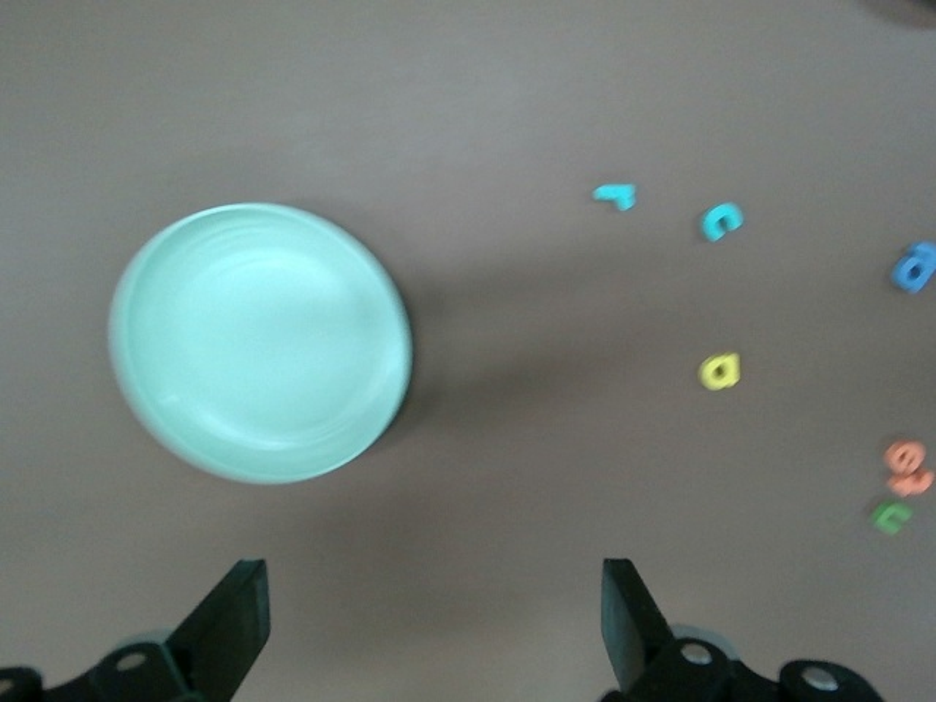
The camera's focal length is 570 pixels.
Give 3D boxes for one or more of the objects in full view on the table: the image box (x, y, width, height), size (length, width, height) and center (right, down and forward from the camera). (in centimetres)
turquoise plate: [110, 203, 302, 280], [19.7, 19.2, 2.3], [-14.2, -0.2, 40.2] cm

